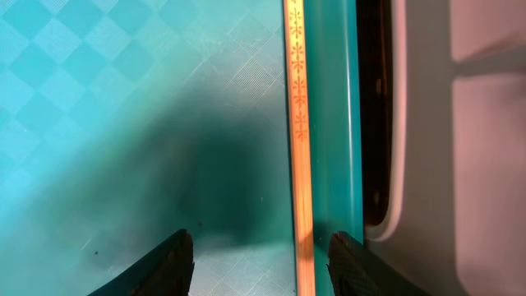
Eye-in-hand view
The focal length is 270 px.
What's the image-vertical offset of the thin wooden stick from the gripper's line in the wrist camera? up: 7.2 cm
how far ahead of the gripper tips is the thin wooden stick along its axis approximately 4.0 cm
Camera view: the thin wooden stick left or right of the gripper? right
